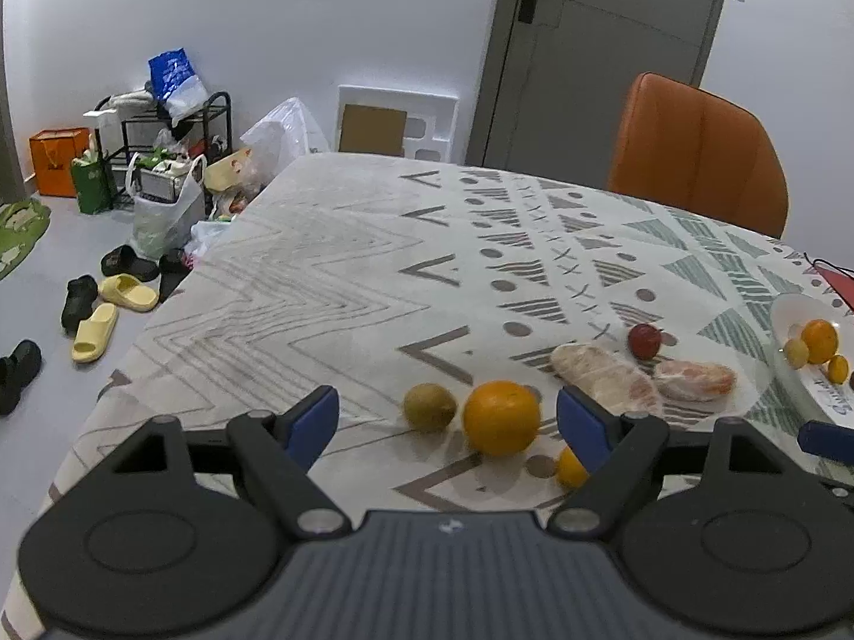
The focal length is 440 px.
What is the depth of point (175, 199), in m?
1.299
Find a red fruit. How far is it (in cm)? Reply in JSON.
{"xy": [645, 341], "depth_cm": 27.3}
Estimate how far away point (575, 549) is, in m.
0.052
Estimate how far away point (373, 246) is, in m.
0.333
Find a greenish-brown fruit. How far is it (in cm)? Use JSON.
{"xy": [429, 407], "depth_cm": 20.2}
